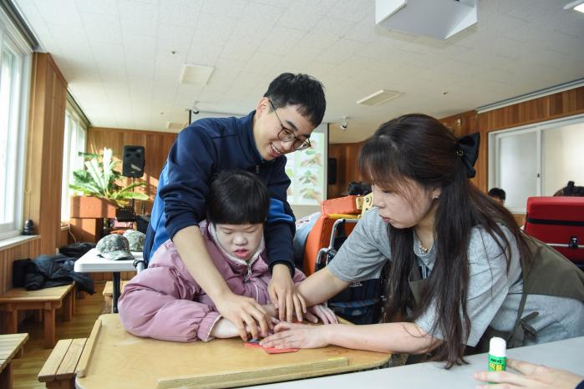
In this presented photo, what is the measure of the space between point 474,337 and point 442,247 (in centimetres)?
21

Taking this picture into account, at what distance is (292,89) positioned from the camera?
1.25 m

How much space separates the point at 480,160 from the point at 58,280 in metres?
6.11

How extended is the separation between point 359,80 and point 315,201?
9.87 feet

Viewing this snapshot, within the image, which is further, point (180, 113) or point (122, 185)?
point (122, 185)

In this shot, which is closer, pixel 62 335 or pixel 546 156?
pixel 62 335

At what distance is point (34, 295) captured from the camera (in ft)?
10.3

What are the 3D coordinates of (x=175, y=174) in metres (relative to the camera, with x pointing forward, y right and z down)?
(1.18, -0.33, -0.06)

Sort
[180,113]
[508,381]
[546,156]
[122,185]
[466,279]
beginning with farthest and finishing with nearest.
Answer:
[122,185], [180,113], [546,156], [466,279], [508,381]

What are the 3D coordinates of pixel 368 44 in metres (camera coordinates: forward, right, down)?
(4.23, 0.77, -1.53)

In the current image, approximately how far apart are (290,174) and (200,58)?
335cm

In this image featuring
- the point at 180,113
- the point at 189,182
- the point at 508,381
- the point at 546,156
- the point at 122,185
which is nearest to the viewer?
the point at 508,381

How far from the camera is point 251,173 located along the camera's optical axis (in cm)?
134

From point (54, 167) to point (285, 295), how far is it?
15.1 feet

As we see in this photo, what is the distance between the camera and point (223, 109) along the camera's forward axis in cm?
714

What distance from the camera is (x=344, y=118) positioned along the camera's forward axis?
299 inches

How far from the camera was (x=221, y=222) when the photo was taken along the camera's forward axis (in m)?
1.21

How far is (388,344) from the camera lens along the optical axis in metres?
0.94

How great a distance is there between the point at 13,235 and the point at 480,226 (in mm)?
4231

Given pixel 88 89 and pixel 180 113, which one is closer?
pixel 88 89

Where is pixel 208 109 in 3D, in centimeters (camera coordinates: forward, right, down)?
(715, -144, -146)

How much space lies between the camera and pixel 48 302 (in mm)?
3016

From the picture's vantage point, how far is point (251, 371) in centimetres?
77
